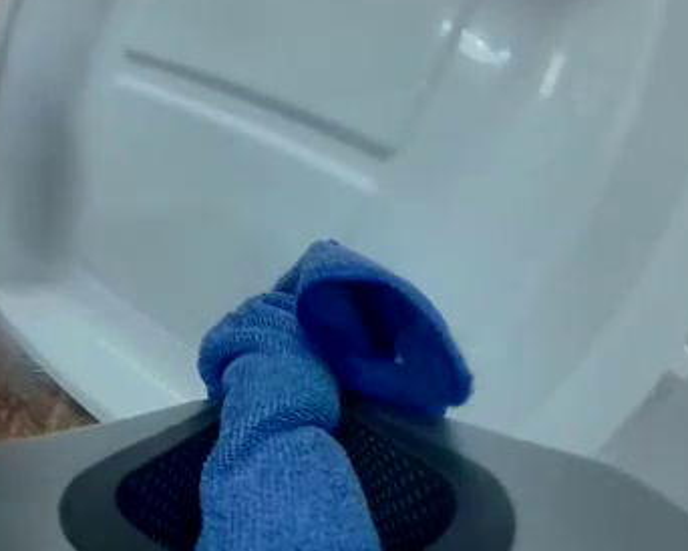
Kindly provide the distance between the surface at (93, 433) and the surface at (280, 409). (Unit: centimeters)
5.2 centimeters

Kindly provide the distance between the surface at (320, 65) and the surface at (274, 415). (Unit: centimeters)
19.6 centimeters

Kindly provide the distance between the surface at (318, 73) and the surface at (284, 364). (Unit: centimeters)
17.6 centimeters

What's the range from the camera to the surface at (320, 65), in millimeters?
170 millimeters

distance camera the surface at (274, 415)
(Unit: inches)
3.1 inches

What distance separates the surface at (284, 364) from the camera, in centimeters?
9.4 centimeters

